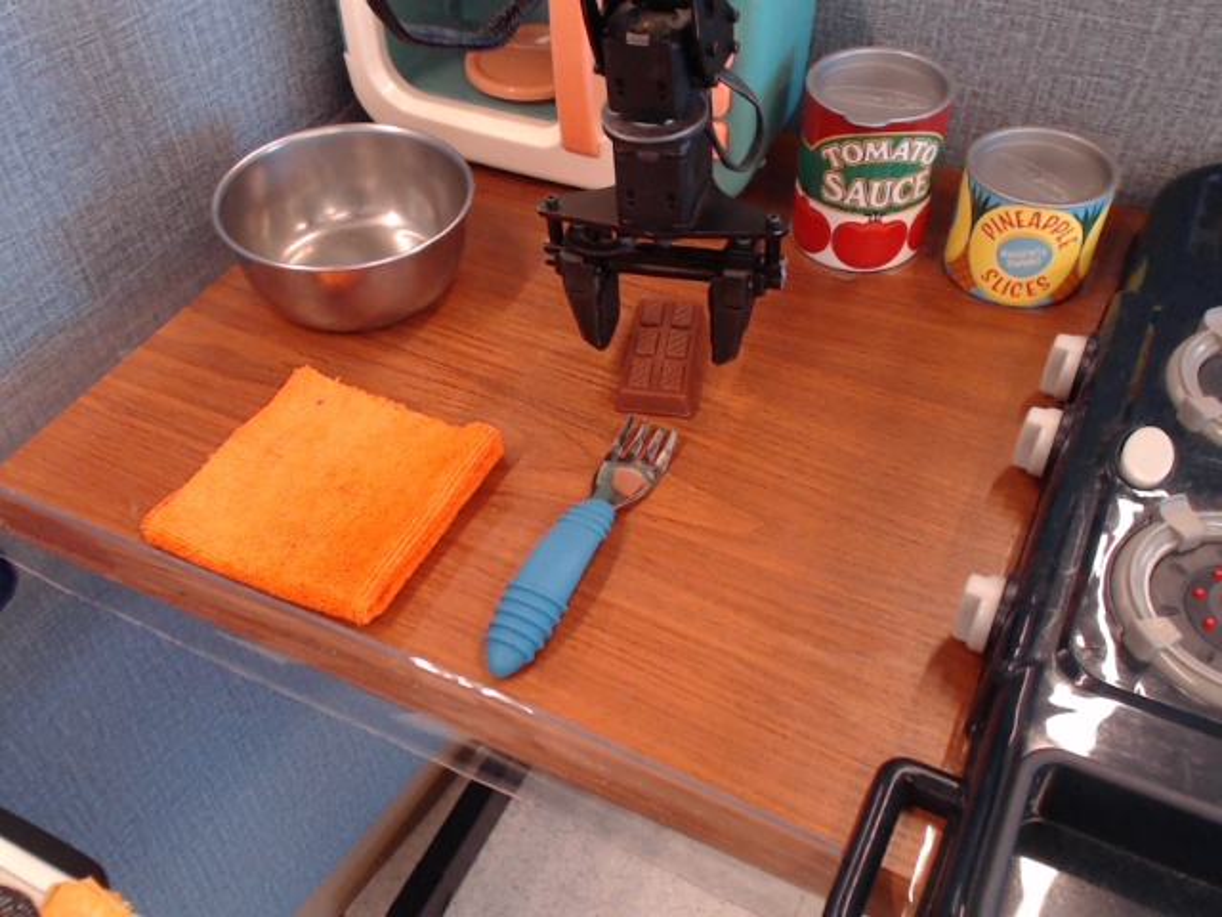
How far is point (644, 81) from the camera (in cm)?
41.8
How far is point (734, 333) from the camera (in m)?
0.484
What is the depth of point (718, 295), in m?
0.471
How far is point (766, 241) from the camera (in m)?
0.460
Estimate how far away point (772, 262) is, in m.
0.467
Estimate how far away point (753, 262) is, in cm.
46.7
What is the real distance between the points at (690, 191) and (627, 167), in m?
0.027
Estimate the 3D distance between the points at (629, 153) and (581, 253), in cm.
5.3
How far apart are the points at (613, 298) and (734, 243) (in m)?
0.072
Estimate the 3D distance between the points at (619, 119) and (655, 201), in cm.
3.6
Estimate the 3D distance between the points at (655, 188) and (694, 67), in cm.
4.8
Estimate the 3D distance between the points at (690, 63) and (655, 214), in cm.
6.1
